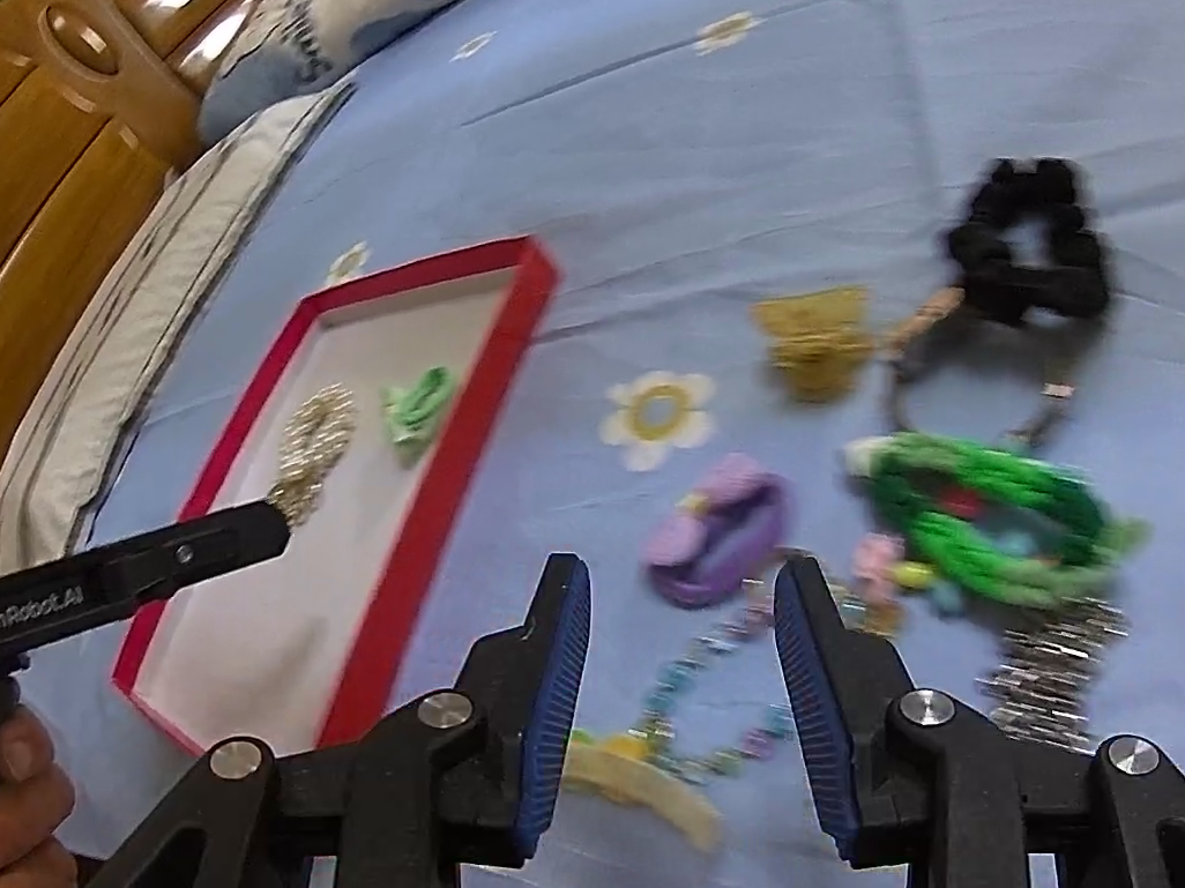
Suppose the right side of the image were blacked out. Would the silver tassel be hidden?
Yes
Of the silver tassel and the purple bow, how many sit further left in the photo than the purple bow: none or one?
None
